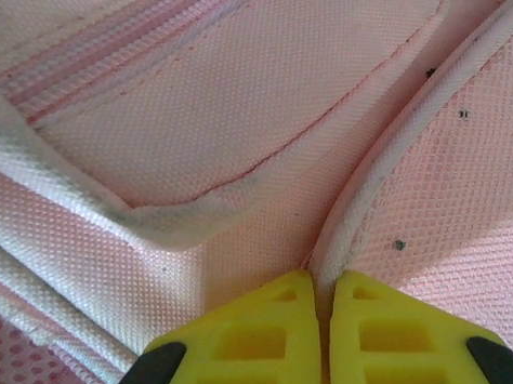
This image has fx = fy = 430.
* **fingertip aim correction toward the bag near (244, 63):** left: 18 mm and up: 47 mm
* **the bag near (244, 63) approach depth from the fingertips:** 20 mm
